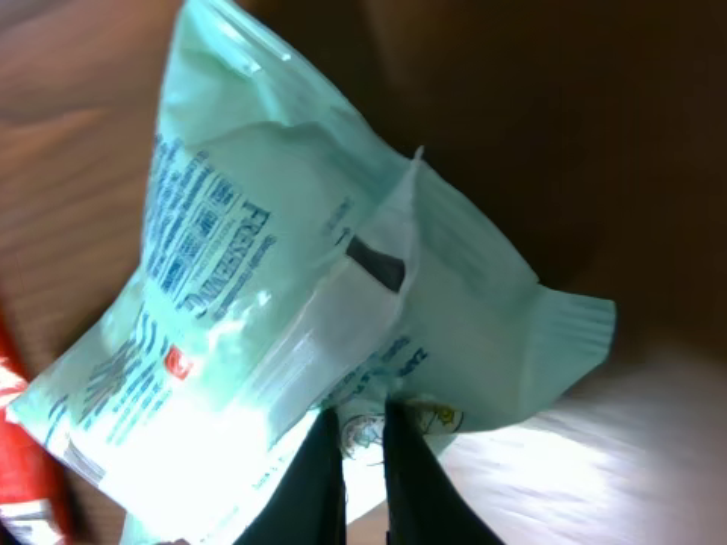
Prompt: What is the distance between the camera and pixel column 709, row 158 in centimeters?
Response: Around 7.3 cm.

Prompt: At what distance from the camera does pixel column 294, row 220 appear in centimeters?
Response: Somewhere near 8.7 cm.

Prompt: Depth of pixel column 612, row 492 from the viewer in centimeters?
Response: Roughly 9.7 cm.

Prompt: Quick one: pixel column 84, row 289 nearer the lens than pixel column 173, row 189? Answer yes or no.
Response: no

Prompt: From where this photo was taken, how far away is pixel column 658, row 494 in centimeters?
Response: Around 9.4 cm.

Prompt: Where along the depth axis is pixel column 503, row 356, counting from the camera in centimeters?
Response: Somewhere near 8.8 cm.

